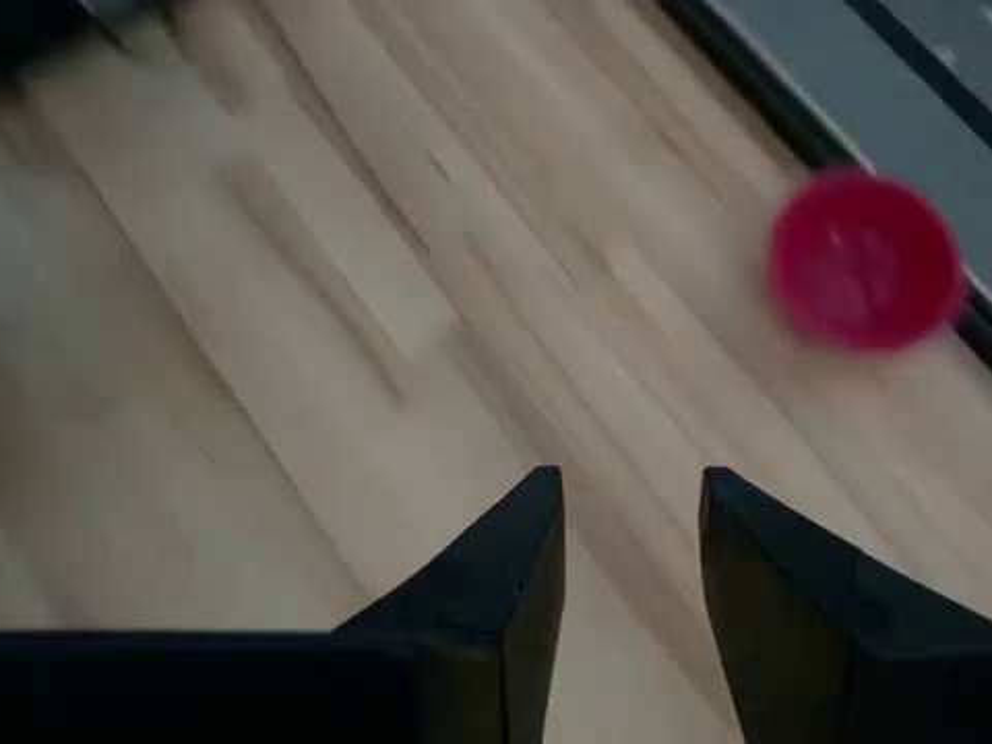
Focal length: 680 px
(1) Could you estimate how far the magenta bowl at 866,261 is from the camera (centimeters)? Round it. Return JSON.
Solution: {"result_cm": 41}
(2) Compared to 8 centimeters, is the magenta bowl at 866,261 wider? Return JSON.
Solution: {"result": true}
